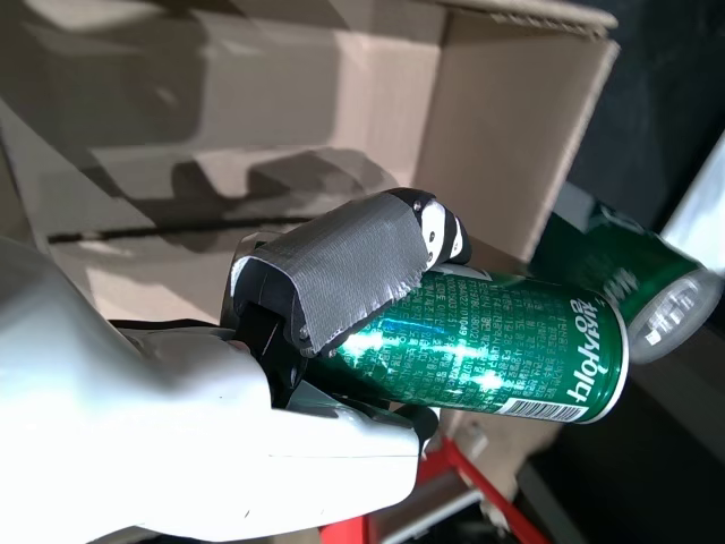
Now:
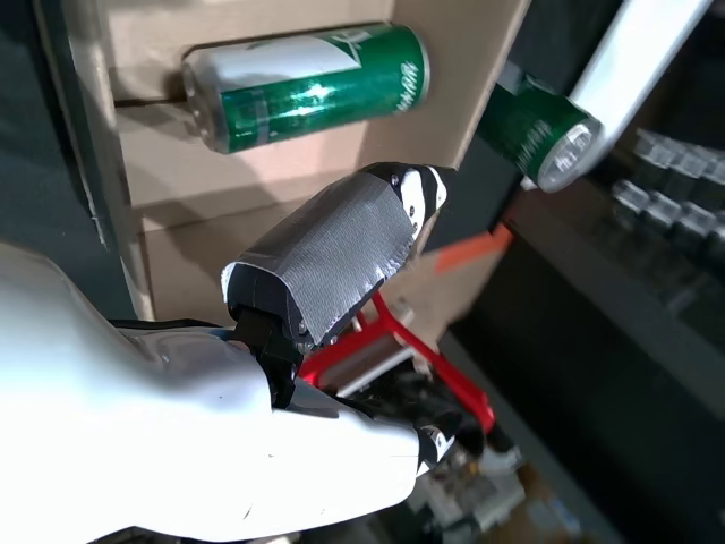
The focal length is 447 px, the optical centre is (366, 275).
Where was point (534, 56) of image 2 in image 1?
[614, 181]
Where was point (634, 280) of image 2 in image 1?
out of view
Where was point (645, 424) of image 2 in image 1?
out of view
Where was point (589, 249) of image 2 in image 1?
[701, 385]
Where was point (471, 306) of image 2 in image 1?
[556, 436]
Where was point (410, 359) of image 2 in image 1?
[477, 504]
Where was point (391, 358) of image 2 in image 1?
[454, 501]
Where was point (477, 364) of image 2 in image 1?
[563, 509]
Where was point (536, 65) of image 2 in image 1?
[618, 190]
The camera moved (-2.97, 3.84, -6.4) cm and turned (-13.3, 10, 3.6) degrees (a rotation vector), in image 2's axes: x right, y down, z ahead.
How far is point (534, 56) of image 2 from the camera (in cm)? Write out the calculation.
Match in image 1: (614, 181)
Lens distortion: small
With the camera's turn undone = (614, 181) rotated by (13.3, -10, -3.6) degrees = (526, 64)
Disparity in x = 526 - 534 = -8 px, too small to triangulate
Depth ~ 39.6 cm
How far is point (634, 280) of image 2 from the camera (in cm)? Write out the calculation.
Match in image 1: out of view, so can't triangulate
Depth ~ 173.3 cm
